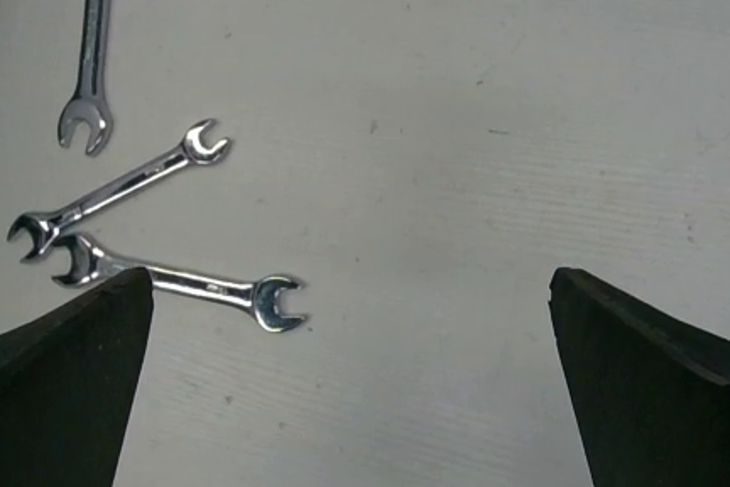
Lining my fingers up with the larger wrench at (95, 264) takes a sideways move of 14.4 cm to the left.
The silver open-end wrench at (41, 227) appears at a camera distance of 38.5 cm.
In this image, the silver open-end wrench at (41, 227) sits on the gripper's left.
